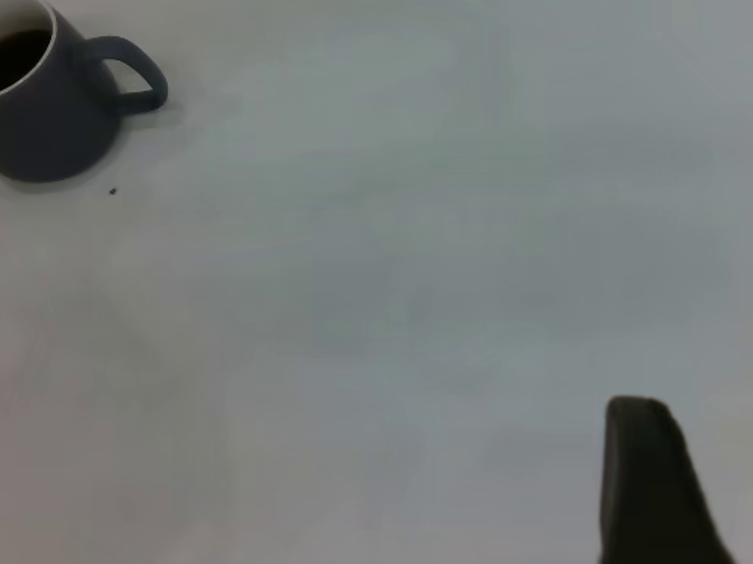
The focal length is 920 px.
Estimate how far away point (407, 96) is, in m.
0.57
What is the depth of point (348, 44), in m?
0.60
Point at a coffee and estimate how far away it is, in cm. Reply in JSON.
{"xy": [14, 56], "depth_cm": 55.1}
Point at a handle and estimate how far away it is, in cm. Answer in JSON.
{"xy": [102, 49], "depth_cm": 53.5}
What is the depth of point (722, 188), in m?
0.53
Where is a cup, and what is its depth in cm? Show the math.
Position in the image: (47, 109)
Endpoints: (66, 20), (66, 177)
Size in pixels = 177 - 20 = 157 px
Actual size ≈ 9.6 cm
Distance from the camera = focal length * actual size / size in pixels = 920 * 9.6 / 157 = 56.3 cm
